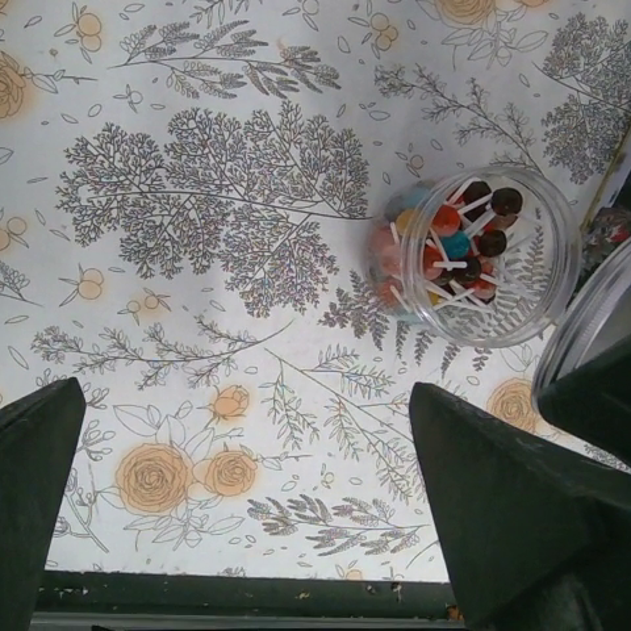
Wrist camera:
Q1. To slide the round lid away from the centre of the photo, which side of it should you push on, right or left?
A1. Left

Q2. Which direction, left or right, would the jar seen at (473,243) need to go to end up on the other side of the round lid as seen by the camera?
A2. Right

Q3. After the wrist spins the camera 360 degrees about its viewing axis, where does the jar appear, left or right?
A3. Right

